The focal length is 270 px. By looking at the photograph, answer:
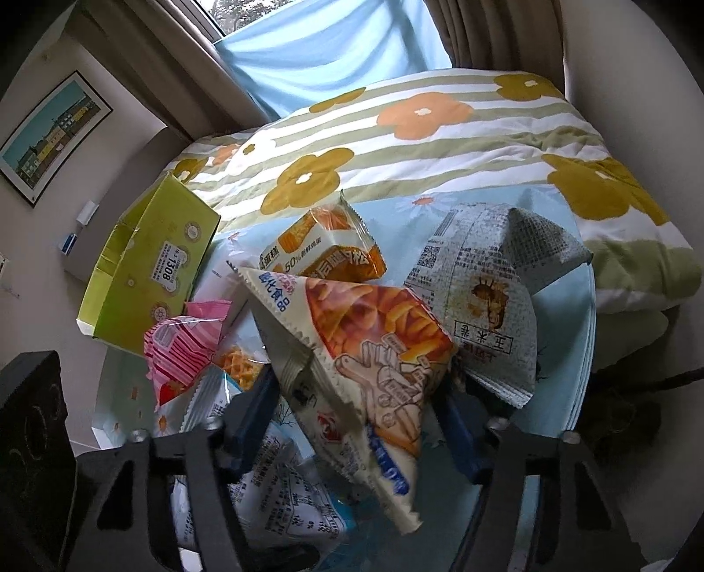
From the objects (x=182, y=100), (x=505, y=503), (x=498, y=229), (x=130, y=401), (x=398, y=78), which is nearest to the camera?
(x=505, y=503)

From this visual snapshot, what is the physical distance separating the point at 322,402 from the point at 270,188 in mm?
822

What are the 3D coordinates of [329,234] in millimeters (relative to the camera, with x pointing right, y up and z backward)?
(-17, 49, -195)

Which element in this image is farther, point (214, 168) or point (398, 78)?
point (214, 168)

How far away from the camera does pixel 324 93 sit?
113.0cm

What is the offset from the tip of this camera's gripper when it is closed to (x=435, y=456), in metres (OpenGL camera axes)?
(0.052, -0.061, -0.015)

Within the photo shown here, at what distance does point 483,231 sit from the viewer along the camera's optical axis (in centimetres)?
12.5

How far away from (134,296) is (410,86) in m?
1.000

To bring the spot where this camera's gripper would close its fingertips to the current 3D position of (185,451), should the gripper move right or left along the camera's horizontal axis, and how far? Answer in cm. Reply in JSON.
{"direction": "left", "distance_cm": 4.9}

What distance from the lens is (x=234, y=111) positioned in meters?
1.168

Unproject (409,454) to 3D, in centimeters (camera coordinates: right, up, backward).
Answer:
(1.8, -4.7, -7.2)

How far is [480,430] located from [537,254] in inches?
3.90

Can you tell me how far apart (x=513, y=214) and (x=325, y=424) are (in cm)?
13.4

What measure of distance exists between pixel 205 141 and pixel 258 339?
1.545 metres

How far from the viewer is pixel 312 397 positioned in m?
0.091

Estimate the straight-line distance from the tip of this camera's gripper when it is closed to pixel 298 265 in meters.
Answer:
0.104

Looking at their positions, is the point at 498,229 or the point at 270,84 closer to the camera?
the point at 498,229

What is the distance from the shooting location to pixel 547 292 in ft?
0.512

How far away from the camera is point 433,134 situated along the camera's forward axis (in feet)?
1.875

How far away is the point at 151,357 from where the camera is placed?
8.14 inches

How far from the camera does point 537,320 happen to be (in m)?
0.153

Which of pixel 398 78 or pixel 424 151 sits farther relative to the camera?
pixel 398 78

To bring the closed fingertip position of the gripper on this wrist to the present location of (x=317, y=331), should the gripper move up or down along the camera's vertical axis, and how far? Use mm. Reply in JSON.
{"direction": "up", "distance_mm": 26}

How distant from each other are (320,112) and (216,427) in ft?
3.735

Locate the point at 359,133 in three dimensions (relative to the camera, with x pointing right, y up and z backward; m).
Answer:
(0.023, 0.500, -0.696)

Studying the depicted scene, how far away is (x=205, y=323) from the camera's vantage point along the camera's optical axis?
220mm

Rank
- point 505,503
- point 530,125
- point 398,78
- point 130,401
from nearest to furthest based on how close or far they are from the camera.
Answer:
point 505,503, point 130,401, point 530,125, point 398,78
